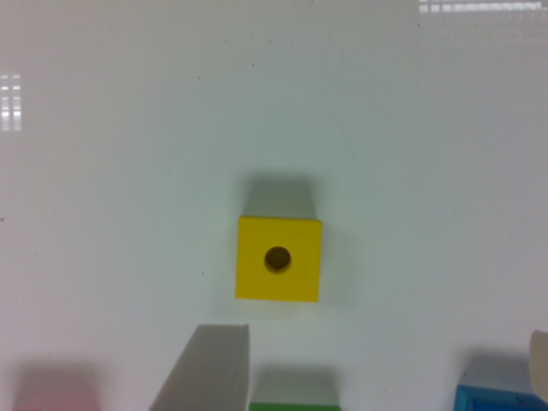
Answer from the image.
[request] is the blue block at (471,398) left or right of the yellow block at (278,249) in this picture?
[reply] right
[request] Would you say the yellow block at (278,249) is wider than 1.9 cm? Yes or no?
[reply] yes
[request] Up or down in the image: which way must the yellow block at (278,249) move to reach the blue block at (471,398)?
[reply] down
